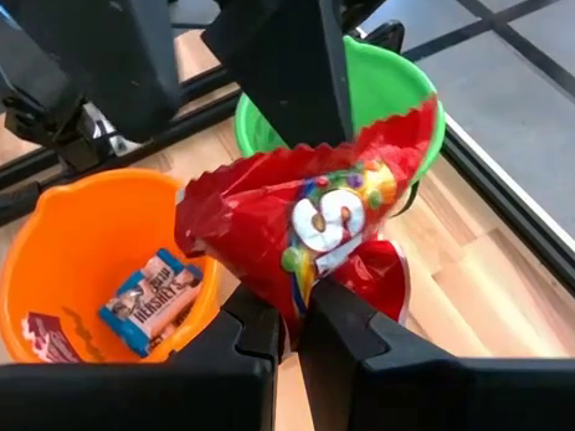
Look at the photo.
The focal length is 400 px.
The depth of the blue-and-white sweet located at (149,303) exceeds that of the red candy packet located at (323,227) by 288 mm.
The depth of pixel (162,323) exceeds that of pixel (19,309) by 71 mm.
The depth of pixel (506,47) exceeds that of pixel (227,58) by 1575 mm.
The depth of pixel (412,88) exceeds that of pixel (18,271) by 63 mm.
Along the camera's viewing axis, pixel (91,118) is 446 mm out.
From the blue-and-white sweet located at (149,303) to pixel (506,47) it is 1841 mm.
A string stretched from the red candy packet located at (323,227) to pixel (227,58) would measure 73 mm.
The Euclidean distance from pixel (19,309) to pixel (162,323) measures 115 mm.
